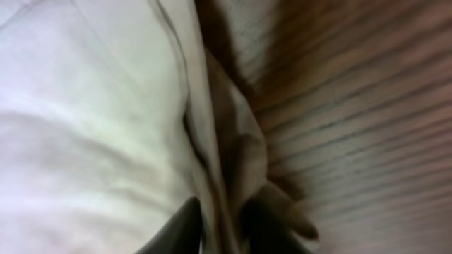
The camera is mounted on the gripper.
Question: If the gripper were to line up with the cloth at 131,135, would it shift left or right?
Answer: Left

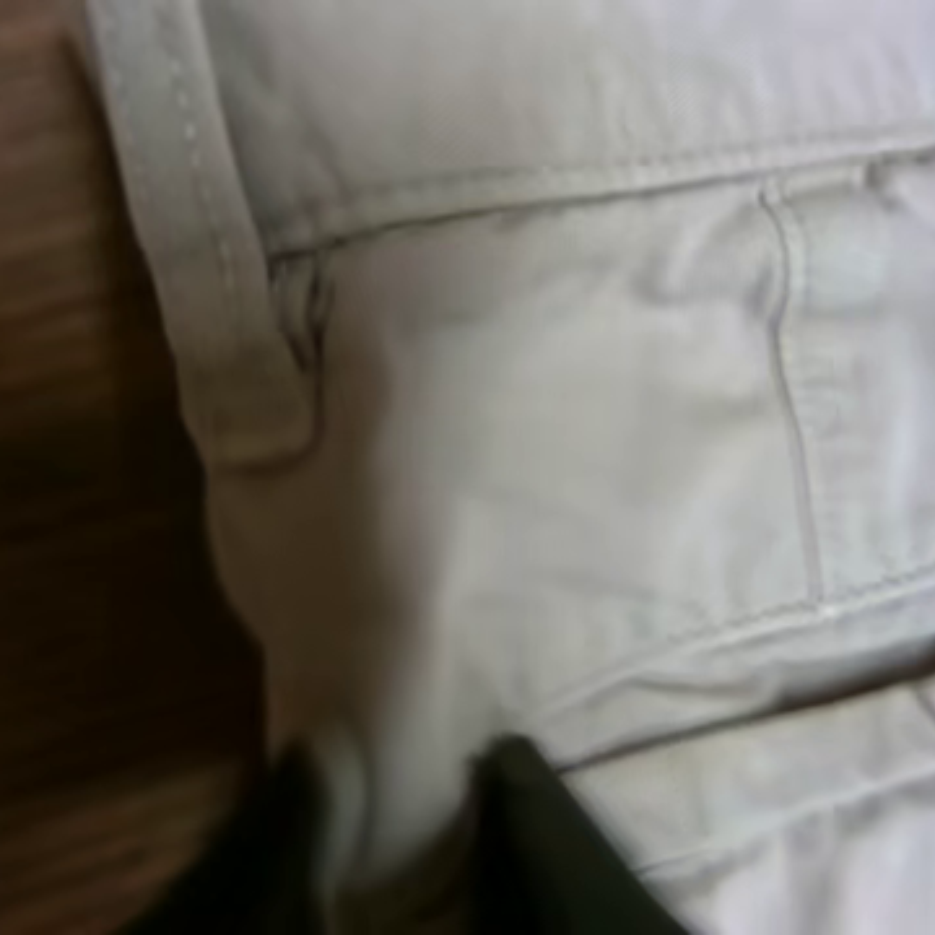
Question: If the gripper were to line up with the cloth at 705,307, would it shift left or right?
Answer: Right

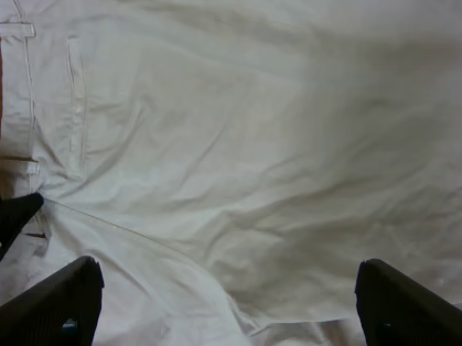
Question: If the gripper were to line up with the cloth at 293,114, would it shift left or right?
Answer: Right

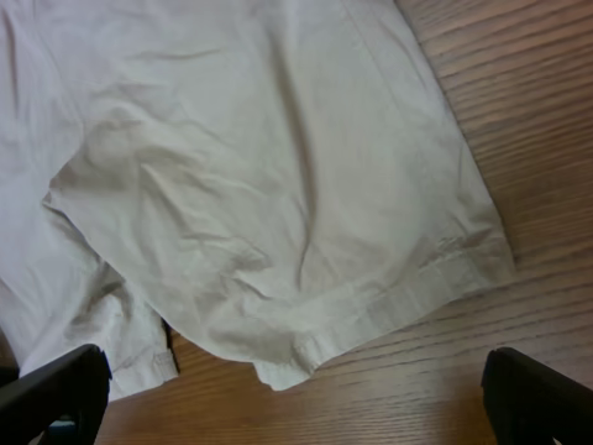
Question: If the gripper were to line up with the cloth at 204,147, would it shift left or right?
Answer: Left

